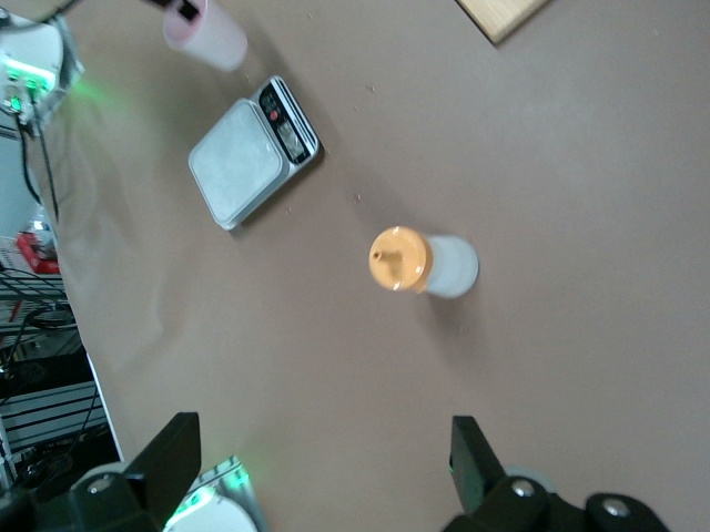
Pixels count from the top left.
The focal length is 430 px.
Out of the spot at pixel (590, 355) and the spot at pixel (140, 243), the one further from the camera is the spot at pixel (140, 243).
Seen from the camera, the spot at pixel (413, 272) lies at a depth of 36.2 cm.
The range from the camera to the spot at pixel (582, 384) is 43.9 cm.
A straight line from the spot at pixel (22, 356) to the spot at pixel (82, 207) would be 86.5 cm long.
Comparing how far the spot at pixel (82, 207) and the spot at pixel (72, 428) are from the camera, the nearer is the spot at pixel (82, 207).
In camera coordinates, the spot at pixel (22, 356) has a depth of 139.8 cm.
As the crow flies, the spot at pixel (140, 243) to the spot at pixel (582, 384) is 73.0 cm.
